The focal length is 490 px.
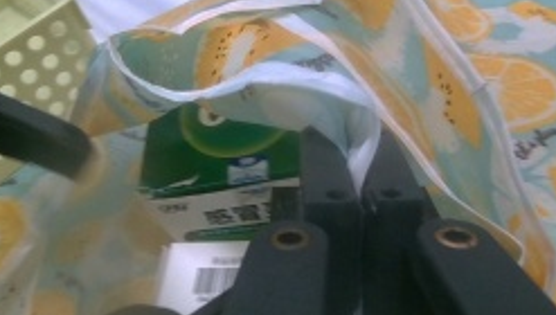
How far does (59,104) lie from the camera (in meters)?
0.320

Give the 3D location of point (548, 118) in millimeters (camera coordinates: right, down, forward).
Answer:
(143, -21, 252)

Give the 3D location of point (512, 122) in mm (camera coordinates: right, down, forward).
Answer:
(125, -19, 255)

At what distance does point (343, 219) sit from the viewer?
80 mm

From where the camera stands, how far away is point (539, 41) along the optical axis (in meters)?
0.284

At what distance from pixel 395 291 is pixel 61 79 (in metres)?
0.286

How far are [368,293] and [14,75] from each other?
273mm

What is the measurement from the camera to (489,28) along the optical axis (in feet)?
0.983

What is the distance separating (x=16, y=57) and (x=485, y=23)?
0.283 m

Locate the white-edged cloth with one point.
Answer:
(363, 133)

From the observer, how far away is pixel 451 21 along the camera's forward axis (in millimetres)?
310

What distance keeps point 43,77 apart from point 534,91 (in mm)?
288

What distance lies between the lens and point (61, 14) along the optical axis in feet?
0.933

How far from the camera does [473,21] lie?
1.003ft

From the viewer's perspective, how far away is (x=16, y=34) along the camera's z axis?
0.274 meters
